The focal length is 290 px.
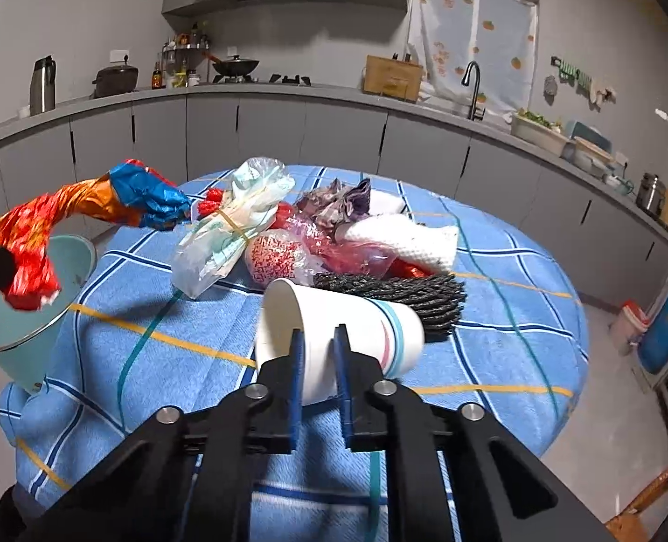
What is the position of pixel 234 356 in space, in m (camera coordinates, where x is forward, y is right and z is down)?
(0.175, -0.064, 0.056)

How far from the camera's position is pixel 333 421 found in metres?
0.15

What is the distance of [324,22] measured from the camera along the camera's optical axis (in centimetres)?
142.8

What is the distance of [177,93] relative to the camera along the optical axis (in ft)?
4.25

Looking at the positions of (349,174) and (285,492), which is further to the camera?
(349,174)

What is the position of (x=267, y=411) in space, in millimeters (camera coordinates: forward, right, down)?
(73, -18, 40)

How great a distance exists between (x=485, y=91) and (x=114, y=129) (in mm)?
2236

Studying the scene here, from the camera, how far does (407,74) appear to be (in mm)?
1440

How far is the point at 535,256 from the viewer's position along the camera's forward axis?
35.8 cm

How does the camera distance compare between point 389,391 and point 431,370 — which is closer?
point 389,391

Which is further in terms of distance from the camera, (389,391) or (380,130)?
(380,130)

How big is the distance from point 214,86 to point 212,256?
1642mm

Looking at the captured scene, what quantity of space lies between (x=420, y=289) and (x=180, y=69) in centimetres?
248.3

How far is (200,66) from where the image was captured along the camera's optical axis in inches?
68.81

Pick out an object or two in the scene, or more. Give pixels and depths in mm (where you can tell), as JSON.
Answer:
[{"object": "clear plastic bag", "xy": [235, 218]}, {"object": "white paper cup", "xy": [356, 321], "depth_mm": 141}, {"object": "teal bin", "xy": [71, 256], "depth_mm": 283}, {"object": "blue gas cylinder", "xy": [664, 325]}, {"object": "black coiled rope", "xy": [412, 293]}, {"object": "white paper towel", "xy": [407, 236], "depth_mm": 240}]

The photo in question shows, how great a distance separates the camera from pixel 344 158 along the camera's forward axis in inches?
55.79

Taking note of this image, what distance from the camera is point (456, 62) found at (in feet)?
4.69

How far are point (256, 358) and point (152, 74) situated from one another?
2429 mm
